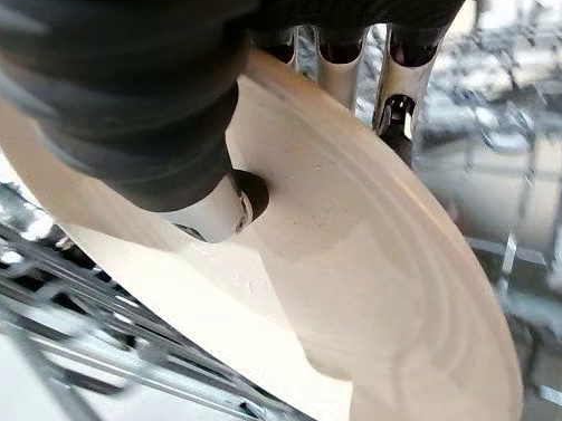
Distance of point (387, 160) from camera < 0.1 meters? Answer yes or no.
yes

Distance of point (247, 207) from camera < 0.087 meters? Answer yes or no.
no

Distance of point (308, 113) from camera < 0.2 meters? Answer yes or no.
yes

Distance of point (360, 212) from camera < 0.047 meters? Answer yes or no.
no

